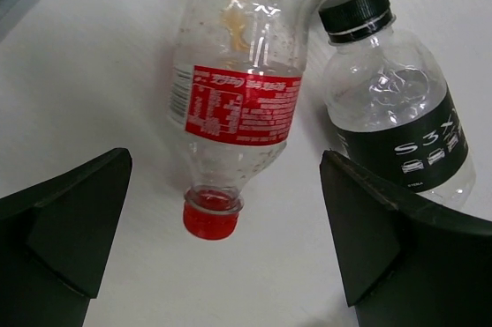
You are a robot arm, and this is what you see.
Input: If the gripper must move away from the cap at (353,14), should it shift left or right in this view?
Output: Left.
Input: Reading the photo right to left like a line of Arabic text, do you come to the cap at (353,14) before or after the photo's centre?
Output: Before.
